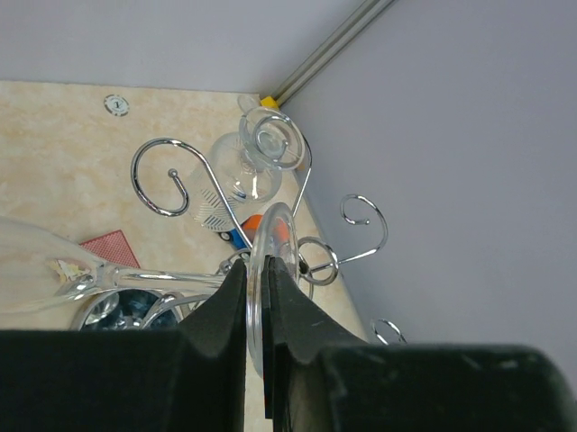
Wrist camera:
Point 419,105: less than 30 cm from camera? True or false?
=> false
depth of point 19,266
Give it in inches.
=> 16.4 in
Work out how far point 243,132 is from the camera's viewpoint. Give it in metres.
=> 0.288 m
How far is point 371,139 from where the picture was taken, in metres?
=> 0.777 m
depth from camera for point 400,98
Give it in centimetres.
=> 72.4 cm
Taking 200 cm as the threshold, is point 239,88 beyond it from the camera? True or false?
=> false
